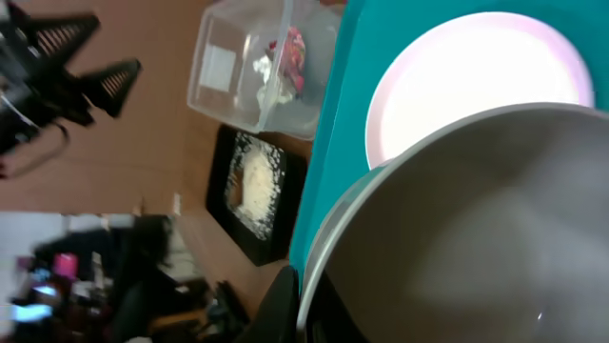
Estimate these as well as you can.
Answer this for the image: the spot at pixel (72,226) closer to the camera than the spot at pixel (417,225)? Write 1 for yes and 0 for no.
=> 0
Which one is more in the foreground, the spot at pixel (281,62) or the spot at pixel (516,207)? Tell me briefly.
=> That would be the spot at pixel (516,207).
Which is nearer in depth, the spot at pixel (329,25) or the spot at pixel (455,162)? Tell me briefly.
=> Closer: the spot at pixel (455,162)
